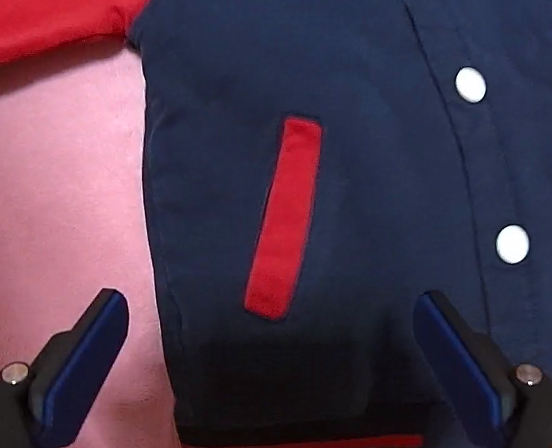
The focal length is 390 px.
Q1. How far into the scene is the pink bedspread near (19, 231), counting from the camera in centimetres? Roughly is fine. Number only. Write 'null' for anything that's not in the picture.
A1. 18

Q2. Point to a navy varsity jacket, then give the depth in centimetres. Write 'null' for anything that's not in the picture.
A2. (300, 66), 17 centimeters

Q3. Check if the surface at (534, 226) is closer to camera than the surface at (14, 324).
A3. Yes

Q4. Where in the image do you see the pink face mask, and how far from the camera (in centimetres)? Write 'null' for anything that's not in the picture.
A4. null

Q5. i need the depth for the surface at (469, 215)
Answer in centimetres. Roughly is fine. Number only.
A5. 16

